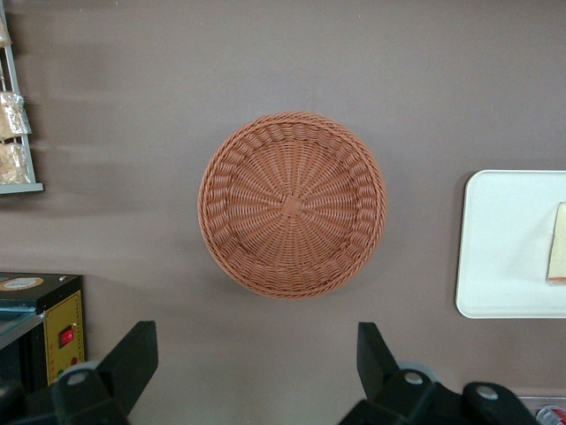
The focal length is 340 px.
Need depth of pixel (426,278) from the camera. In millimeters, please. -> 613 mm
In terms of distance to the camera, which is greater: pixel (532,374) or pixel (13,159)? -> pixel (532,374)
Estimate how far from the lens the tray at (504,248) is. In millimeters, please. Answer 'skip' if you can't see it. -> 604 mm
